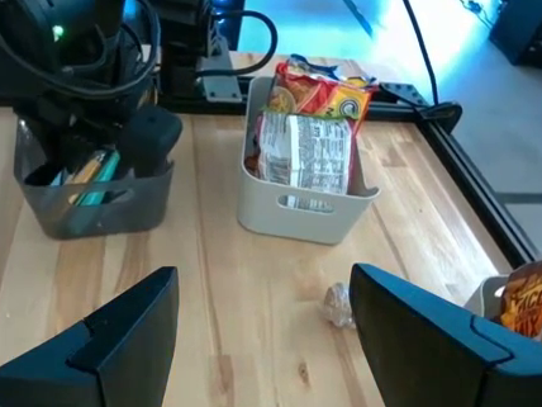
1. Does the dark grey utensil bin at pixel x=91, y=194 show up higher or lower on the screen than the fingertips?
higher
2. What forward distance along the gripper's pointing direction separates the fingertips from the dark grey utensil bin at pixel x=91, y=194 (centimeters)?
25.6 cm
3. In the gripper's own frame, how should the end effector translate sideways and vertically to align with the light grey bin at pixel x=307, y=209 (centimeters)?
6.1 cm to the right, then 8.0 cm down
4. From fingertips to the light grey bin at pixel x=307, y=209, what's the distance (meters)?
0.305 m
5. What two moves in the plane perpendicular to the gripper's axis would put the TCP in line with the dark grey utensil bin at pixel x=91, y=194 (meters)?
0.138 m to the left, then 0.054 m down
